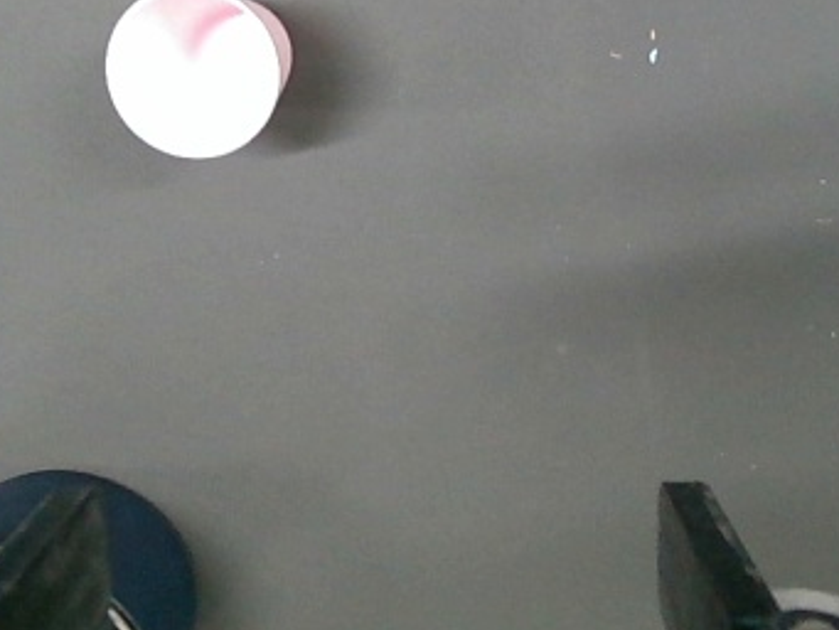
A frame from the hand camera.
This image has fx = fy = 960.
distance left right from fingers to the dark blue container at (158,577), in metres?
0.152 left
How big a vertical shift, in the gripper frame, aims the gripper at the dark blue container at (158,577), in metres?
0.189 down
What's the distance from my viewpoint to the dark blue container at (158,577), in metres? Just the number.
0.534
